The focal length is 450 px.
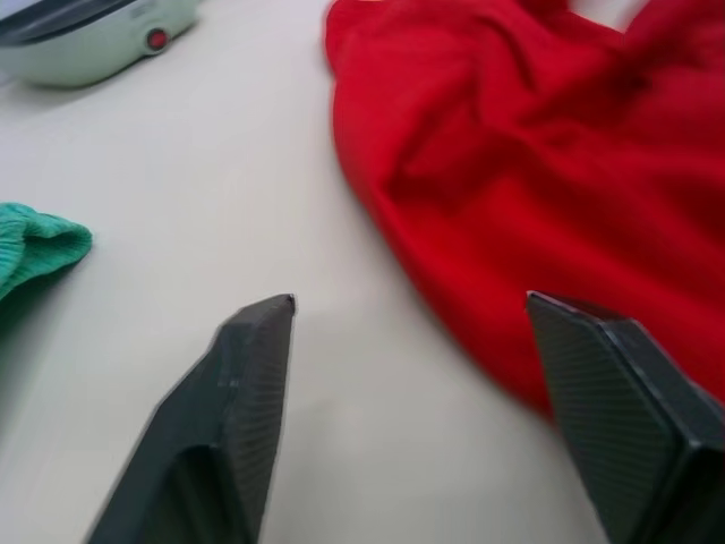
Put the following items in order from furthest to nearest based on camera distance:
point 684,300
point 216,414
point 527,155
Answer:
point 527,155, point 684,300, point 216,414

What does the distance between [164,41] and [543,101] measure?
1.126 ft

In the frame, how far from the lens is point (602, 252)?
4.46 inches

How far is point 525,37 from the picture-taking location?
16.8 cm

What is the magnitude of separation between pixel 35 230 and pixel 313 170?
11.1cm

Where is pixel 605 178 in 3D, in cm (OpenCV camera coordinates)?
(6.5, -2.5, 11.9)

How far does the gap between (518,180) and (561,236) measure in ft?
0.083

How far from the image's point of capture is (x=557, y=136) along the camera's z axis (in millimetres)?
142

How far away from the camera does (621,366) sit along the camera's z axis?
6.3 centimetres

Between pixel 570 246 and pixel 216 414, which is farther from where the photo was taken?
pixel 570 246

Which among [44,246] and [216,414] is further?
[44,246]

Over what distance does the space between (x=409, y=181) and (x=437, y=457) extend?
8.0 centimetres

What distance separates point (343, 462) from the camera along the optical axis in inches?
4.04

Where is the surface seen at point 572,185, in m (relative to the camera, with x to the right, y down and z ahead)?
(0.059, -0.024, 0.124)

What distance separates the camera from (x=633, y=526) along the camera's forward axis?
0.206 ft

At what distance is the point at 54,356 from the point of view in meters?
0.162

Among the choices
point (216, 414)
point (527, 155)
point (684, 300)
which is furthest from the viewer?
point (527, 155)

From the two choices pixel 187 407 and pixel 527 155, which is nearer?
pixel 187 407

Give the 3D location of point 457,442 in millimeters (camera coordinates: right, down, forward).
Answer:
(22, 40, 104)

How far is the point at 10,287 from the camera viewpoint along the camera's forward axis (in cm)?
15.3

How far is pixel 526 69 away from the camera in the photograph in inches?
6.24

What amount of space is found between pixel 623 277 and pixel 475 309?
0.037 metres

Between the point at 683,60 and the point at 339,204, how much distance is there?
129 mm
